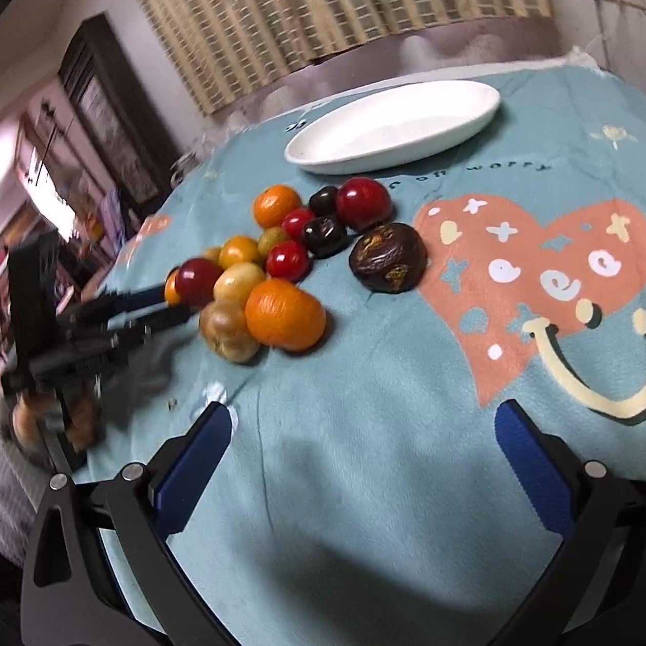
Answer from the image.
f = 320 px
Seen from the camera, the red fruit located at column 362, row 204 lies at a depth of 0.205 m.
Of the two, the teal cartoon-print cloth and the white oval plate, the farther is the white oval plate.
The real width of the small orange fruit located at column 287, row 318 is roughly 0.044 m.
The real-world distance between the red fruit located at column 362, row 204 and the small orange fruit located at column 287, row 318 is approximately 0.100 m.
